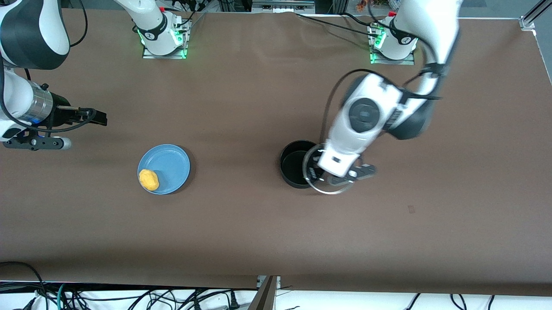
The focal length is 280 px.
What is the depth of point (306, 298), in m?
0.953
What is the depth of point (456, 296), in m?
0.951
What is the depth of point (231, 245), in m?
1.002
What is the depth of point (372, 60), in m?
1.253
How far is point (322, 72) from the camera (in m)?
1.231
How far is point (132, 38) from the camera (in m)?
1.285
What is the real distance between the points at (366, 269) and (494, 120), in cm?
82.2
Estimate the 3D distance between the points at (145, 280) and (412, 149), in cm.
110.2
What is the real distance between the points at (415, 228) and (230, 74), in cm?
96.2
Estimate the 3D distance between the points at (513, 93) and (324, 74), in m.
0.812
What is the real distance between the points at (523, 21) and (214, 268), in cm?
176.3
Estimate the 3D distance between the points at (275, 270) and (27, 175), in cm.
101.7
